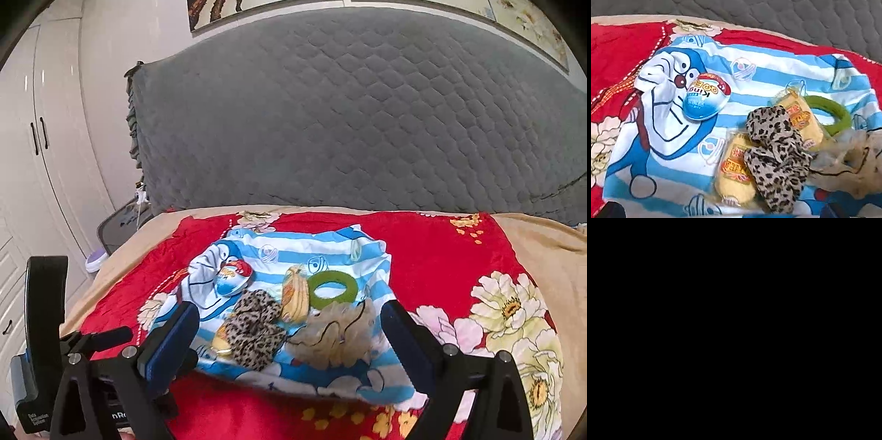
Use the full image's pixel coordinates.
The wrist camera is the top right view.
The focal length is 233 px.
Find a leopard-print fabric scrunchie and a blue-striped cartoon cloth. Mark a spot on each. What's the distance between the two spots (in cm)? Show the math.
Leopard-print fabric scrunchie: at (777, 157), depth ≈ 19.7 cm
Blue-striped cartoon cloth: at (759, 67), depth ≈ 31.5 cm
Offset across the image ≈ 11.6 cm
Depth offset = 31.5 - 19.7 = 11.8 cm
Total distance = sqrt(offset across the image^2 + depth offset^2) = sqrt(11.6^2 + 11.8^2) = 16.5 cm
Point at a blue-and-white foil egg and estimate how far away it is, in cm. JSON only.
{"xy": [706, 101], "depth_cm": 25.8}
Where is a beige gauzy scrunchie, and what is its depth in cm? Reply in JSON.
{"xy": [860, 165], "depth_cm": 20.8}
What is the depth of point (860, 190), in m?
0.204
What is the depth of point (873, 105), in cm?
26.9
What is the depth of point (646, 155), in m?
0.220
